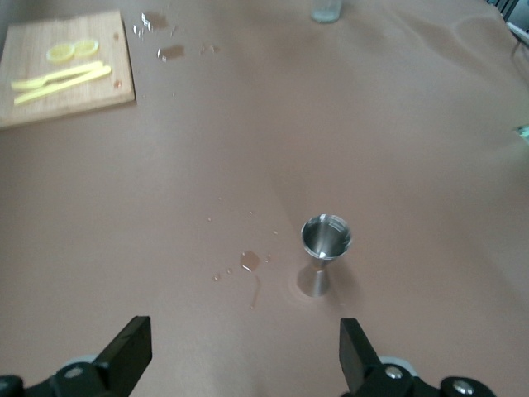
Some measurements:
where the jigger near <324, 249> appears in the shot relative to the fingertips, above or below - above
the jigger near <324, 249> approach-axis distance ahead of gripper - 19.7cm
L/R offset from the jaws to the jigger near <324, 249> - right by 7.4cm
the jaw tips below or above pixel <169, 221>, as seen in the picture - below
